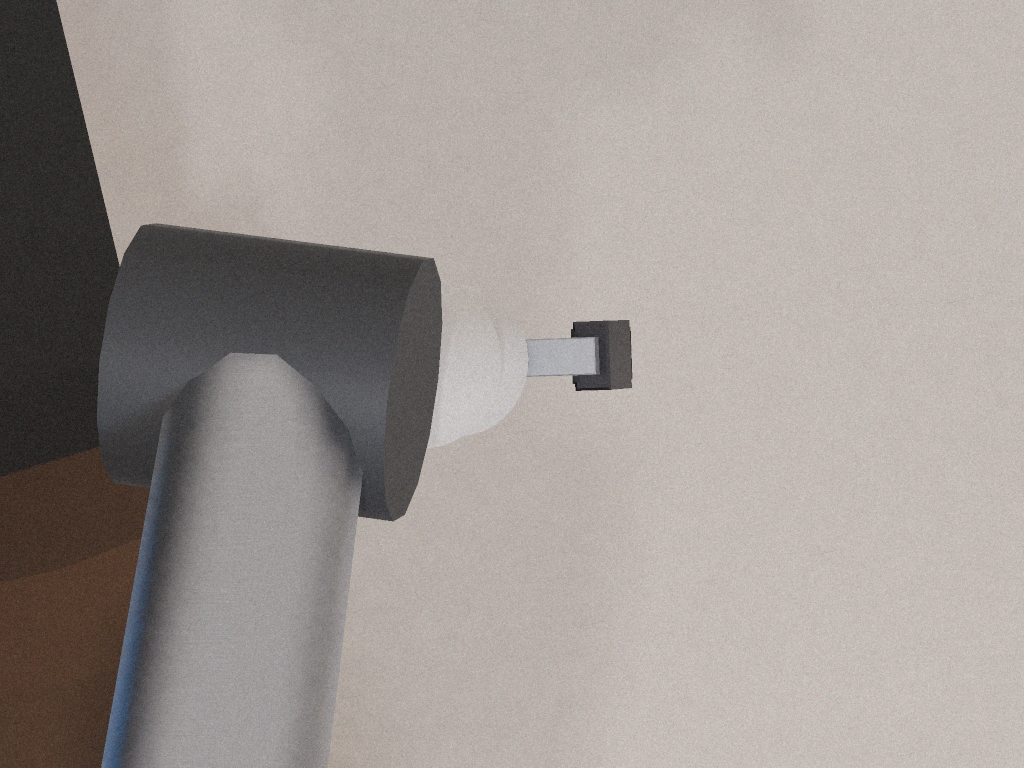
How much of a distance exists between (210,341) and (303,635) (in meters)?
0.128

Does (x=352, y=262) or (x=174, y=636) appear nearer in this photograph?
(x=174, y=636)

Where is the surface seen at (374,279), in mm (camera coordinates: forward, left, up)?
(1298, 46, 35)

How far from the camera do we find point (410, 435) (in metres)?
1.330

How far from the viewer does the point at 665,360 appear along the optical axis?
275.2cm

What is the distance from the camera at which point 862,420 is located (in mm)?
2714

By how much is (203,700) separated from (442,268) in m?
1.645

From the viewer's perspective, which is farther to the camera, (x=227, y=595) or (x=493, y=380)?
(x=493, y=380)

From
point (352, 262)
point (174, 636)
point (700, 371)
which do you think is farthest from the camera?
point (700, 371)

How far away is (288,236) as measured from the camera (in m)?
2.833

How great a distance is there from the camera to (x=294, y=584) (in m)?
1.219

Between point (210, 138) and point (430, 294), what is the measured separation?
157.6cm

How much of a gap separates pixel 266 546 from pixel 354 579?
4.732 feet

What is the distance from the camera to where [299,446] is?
4.137 feet

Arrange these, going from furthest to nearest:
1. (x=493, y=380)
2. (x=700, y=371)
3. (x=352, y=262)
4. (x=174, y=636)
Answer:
(x=700, y=371) > (x=493, y=380) > (x=352, y=262) > (x=174, y=636)

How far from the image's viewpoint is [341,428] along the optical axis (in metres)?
1.282

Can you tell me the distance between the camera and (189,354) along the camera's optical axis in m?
1.291

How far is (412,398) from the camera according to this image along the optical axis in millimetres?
1324

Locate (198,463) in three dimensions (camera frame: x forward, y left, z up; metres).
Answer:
(1.255, 0.101, -0.026)

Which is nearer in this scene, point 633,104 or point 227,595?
point 227,595

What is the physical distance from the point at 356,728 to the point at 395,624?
0.084 meters

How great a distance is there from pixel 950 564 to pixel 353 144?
564mm

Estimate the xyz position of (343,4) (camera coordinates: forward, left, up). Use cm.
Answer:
(295.5, 12.8, 28.9)
